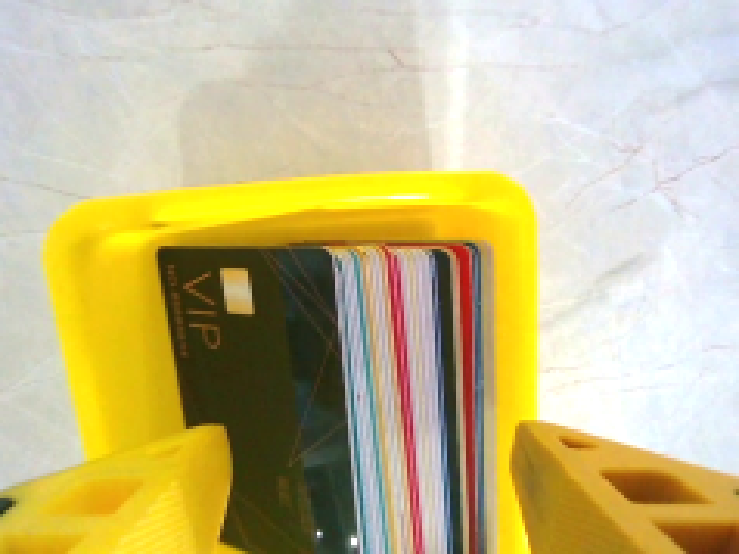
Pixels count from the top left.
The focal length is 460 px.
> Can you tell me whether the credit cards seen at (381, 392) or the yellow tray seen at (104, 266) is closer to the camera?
the credit cards
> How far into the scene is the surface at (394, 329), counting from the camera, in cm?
~9.0 cm
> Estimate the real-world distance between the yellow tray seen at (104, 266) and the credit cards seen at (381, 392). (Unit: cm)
~7.9 cm
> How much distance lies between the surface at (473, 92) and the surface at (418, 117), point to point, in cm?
~1.7 cm
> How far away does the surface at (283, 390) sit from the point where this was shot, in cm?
~9.5 cm
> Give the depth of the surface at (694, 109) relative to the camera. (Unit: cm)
~13.0 cm
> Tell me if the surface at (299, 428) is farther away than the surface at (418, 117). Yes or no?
no
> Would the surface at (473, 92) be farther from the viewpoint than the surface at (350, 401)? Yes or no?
yes
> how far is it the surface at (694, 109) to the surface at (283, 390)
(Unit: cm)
~13.8 cm
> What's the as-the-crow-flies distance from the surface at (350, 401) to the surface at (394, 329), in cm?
~1.7 cm
